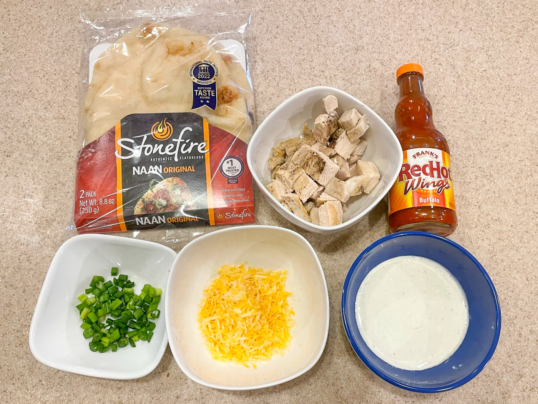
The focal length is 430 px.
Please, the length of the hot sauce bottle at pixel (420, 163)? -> Around 6.6 inches
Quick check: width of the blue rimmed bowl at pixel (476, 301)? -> Around 6.1 inches
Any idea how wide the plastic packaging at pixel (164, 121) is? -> Around 7.5 inches
